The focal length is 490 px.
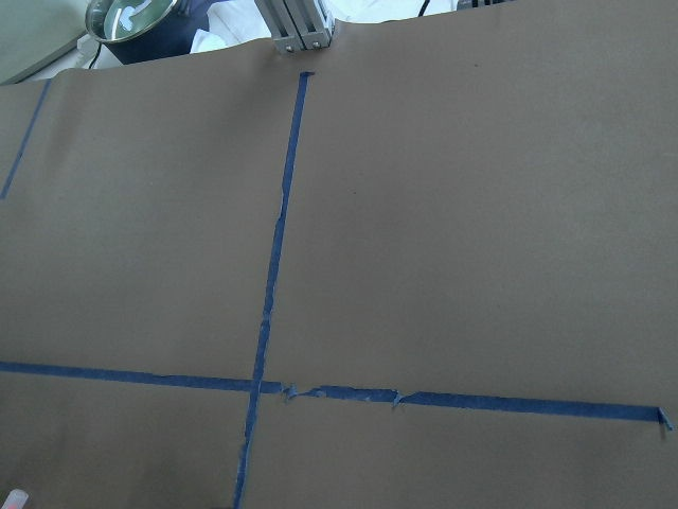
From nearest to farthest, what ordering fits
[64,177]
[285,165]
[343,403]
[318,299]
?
[343,403]
[318,299]
[285,165]
[64,177]

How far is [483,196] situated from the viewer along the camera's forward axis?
17.01 inches

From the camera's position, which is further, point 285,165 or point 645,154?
point 285,165

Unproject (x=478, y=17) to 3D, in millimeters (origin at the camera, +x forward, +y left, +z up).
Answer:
(509, -144, 245)

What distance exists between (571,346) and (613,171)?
6.04 inches

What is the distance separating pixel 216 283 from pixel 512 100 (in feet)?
1.090

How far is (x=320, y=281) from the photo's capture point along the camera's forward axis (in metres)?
0.448

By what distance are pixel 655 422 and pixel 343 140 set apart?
355mm

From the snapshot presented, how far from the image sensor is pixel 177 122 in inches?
22.98

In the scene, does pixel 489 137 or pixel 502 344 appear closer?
pixel 502 344

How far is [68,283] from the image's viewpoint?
0.538 m

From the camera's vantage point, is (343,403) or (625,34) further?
(625,34)

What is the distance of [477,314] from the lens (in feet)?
1.294

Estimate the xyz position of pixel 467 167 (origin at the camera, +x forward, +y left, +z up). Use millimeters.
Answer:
(448, -116, 78)

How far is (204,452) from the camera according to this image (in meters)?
0.418

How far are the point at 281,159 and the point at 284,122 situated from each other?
1.87 inches

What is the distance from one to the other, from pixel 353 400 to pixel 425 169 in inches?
8.62

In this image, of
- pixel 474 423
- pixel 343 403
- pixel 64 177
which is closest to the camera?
pixel 474 423

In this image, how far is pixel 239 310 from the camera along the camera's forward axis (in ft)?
1.512

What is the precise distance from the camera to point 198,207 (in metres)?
0.524

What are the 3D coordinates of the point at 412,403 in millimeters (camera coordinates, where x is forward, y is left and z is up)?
(383, -57, -118)

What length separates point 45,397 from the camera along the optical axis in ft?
1.607

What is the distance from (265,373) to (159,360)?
11.3cm
